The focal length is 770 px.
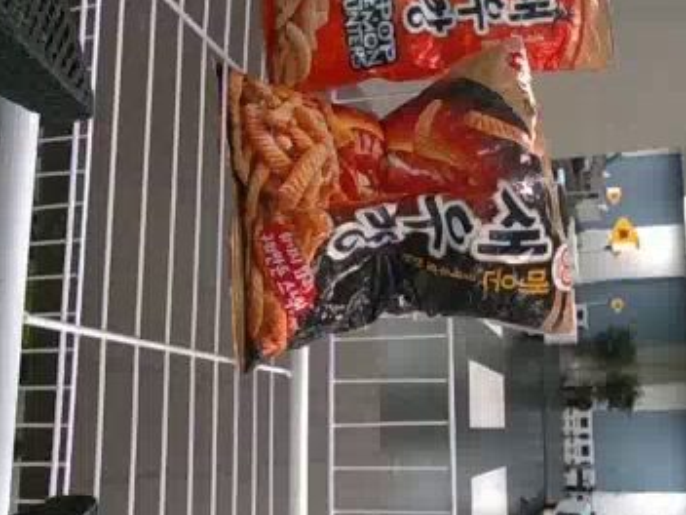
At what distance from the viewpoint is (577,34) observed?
45.4cm

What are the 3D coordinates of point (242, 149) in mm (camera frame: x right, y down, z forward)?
(-52, -56, 411)

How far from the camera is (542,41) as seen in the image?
456 mm

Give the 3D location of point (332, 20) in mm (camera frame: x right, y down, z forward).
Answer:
(-5, -137, 454)

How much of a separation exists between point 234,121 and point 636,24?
4.444ft

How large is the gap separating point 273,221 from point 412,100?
0.129m

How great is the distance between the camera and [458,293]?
0.412m

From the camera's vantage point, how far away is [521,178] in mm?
391

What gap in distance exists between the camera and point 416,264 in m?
0.416

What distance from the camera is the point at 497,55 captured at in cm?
42.5

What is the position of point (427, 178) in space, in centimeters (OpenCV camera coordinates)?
(4.6, -4.2, 41.3)

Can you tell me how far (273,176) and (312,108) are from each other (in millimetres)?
61

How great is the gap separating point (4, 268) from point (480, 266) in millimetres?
231

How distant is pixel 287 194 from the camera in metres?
0.394

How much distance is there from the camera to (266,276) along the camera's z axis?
1.279 ft

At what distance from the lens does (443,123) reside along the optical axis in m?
0.419
